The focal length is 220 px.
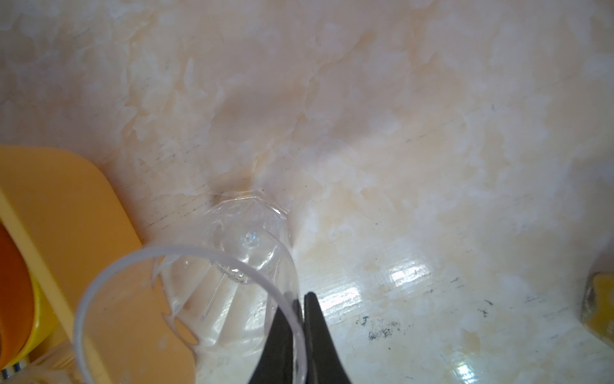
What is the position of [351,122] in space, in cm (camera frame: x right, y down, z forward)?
(3.6, -3.8, 14.7)

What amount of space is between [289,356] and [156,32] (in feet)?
0.647

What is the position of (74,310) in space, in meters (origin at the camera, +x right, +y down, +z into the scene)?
(-0.110, 0.059, 0.105)

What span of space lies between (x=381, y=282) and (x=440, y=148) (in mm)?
99

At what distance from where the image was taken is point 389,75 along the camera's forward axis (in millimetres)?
140

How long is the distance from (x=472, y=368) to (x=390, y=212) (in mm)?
134

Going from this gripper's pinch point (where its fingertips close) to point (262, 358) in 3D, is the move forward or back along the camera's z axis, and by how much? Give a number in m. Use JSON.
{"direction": "back", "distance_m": 0.033}

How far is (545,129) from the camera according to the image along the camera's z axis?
0.445 feet

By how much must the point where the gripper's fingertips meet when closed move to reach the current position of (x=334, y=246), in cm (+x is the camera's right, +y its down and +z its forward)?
(2.8, -0.6, 6.7)

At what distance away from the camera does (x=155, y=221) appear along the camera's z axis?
0.174 metres

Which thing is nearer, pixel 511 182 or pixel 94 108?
pixel 511 182

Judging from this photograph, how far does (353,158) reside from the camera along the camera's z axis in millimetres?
150

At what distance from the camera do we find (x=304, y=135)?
15.1 centimetres

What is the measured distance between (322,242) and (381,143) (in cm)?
7.9

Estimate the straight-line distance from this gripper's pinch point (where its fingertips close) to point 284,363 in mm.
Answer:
35

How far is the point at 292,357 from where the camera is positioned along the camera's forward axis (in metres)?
0.067

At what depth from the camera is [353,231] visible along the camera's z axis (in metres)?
0.158

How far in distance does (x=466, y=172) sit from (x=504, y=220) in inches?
1.65

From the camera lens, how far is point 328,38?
0.140 metres

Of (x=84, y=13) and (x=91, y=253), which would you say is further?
(x=84, y=13)

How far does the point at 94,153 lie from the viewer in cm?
17.0

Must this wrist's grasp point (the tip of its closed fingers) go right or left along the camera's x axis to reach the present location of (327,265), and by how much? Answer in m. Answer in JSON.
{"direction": "right", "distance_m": 0.023}

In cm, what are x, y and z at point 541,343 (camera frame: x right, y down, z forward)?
(17.7, 11.0, 15.7)

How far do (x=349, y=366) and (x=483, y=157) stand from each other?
179mm
